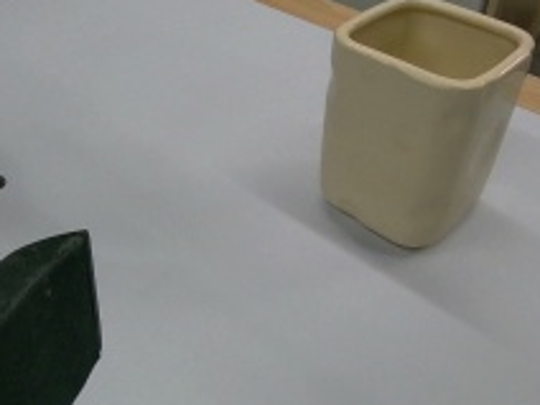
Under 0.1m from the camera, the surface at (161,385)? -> No
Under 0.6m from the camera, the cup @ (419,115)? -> Yes
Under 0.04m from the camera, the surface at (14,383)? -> No
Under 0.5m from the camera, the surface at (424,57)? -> Yes
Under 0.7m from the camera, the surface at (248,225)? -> Yes
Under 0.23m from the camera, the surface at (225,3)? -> No
